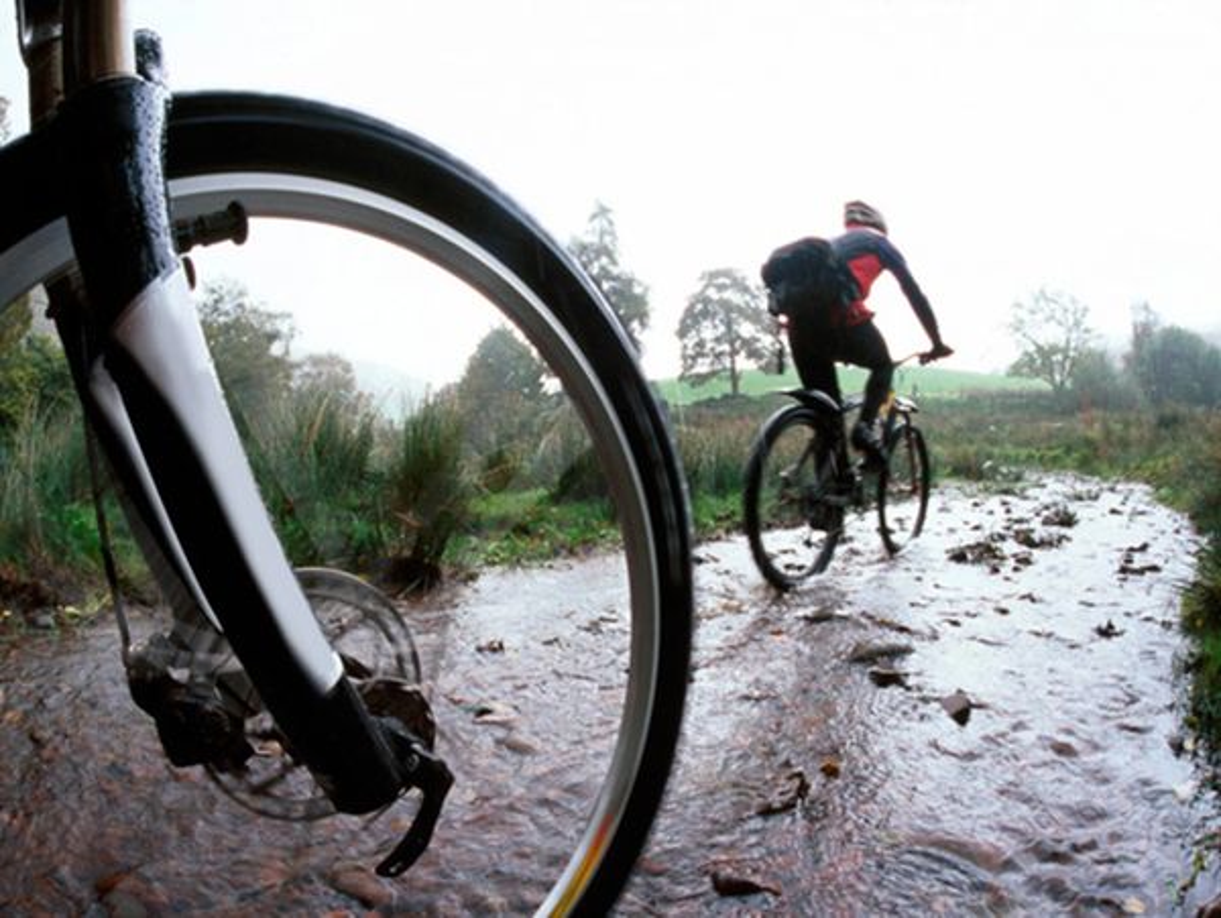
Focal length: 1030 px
How much is the width of the black backpack? Write numbers in words.
Thirty-four centimetres.
Camera distance of the black backpack? Write numbers in words.
Four hundred sixty-two centimetres.
Straight-line distance, the cyclist located at (859, 324) to the mountain bike located at (831, 483)? Write numbers in words.
Seventy-six centimetres.
